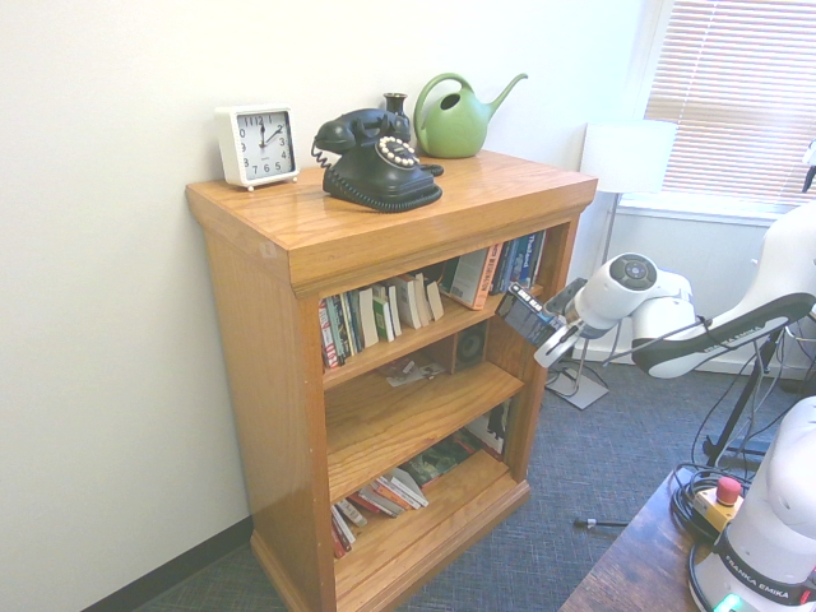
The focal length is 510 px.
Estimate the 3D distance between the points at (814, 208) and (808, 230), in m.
0.030
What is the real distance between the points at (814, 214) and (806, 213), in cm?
1.2
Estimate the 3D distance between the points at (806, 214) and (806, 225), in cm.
1.6
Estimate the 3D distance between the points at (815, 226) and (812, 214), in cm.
1.8
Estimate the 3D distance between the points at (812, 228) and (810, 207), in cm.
3.7
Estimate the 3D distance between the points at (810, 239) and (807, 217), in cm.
2.9
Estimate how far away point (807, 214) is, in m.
0.618
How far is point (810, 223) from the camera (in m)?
0.610
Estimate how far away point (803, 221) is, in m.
0.618
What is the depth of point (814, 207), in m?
0.618
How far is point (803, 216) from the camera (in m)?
0.622
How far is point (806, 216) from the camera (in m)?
0.619
